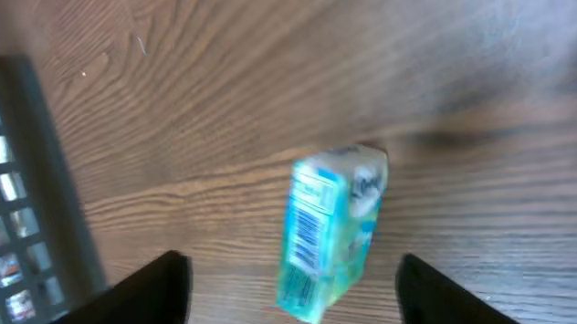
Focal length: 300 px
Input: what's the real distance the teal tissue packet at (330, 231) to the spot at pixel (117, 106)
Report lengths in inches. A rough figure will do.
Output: About 9 inches.
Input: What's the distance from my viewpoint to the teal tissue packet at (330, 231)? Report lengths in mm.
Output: About 113 millimetres.
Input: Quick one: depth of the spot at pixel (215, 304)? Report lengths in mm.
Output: About 244 millimetres.
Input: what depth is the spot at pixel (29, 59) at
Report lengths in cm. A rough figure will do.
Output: About 33 centimetres.
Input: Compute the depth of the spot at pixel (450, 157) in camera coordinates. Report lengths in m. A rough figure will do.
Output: About 0.13 metres.
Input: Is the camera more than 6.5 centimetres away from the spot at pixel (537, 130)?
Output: Yes.
